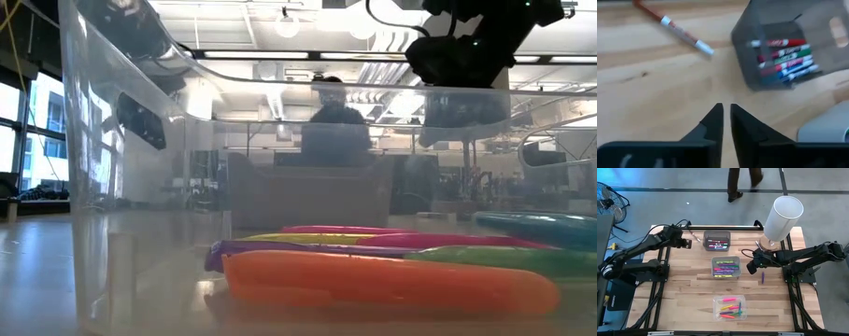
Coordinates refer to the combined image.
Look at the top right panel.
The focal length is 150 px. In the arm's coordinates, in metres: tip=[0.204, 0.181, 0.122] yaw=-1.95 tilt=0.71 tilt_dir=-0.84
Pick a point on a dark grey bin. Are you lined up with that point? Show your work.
Dark grey bin: at (751, 42)
Where the gripper would land if it went straight down: (693, 119)
Gap right in the picture ≈ 0.068 m
Gap up in the picture ≈ 0.107 m
Picture right, in the arm's axes = (cos(yaw), sin(yaw)) = (cos(-1.95), sin(-1.95)) = (-0.370, -0.929)
Picture up, in the arm's axes = (-sin(yaw), cos(yaw)) = (0.929, -0.370)
Move = gap right × picture right + gap up × picture up = 0.068 × (-0.370, -0.929) + 0.107 × (0.929, -0.370) = (0.074, -0.103) m
Target = tip + move = (0.204, 0.181) + (0.074, -0.103) = (0.278, 0.078) m
Distance to move = √(0.074² + (-0.103)²) = 0.127 m
Lined up (within 0.02 m)? 0.127 ≥ 0.02, so no
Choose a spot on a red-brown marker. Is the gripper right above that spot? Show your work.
Red-brown marker: at (679, 30)
Where the gripper would land if it went straight down: (693, 119)
Gap right in the picture ≈ -0.030 m
Gap up in the picture ≈ 0.130 m
Picture right, in the arm's axes = (cos(yaw), sin(yaw)) = (cos(-1.95), sin(-1.95)) = (-0.370, -0.929)
Picture up, in the arm's axes = (-sin(yaw), cos(yaw)) = (0.929, -0.370)
Move = gap right × picture right + gap up × picture up = -0.030 × (-0.370, -0.929) + 0.130 × (0.929, -0.370) = (0.132, -0.020) m
Target = tip + move = (0.204, 0.181) + (0.132, -0.020) = (0.336, 0.161) m
Distance to move = √(0.132² + (-0.020)²) = 0.134 m
Lined up (within 0.02 m)? 0.134 ≥ 0.02, so no
